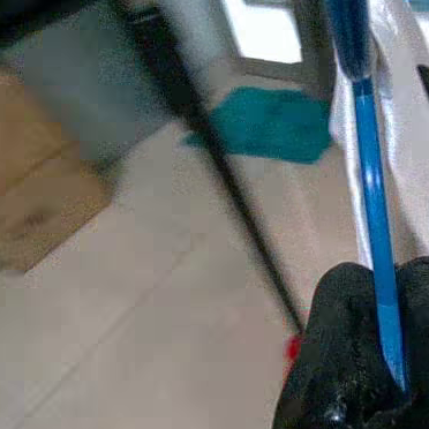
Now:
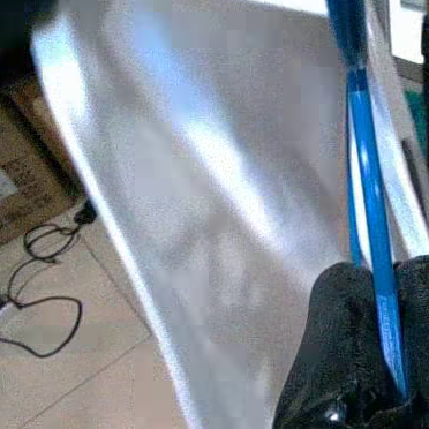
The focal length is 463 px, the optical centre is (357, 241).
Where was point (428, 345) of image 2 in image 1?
on the gripper
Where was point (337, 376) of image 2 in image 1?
on the gripper
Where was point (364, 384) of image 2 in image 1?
on the gripper
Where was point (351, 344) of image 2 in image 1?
on the gripper
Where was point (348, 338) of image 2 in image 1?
on the gripper
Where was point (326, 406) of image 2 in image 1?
on the gripper
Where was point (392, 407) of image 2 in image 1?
on the gripper
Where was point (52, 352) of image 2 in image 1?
out of view
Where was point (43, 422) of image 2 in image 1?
out of view
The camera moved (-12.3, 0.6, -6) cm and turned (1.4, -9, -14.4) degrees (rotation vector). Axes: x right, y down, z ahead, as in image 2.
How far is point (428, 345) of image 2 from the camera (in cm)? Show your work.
In image 1: it moves with the camera, so can't triangulate
Depth by eye ~ 6.8 cm
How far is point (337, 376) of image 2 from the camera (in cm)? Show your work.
In image 1: it moves with the camera, so can't triangulate
Depth by eye ~ 6.4 cm
